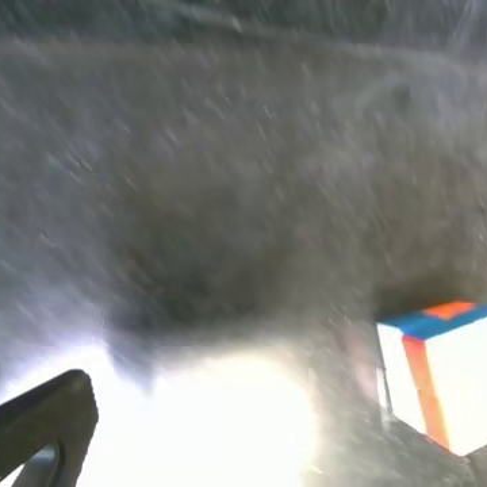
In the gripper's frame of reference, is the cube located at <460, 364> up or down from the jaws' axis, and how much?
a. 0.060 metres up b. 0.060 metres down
b. 0.060 metres down

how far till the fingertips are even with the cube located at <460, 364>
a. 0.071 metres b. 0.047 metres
a. 0.071 metres

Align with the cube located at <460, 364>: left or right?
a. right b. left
a. right

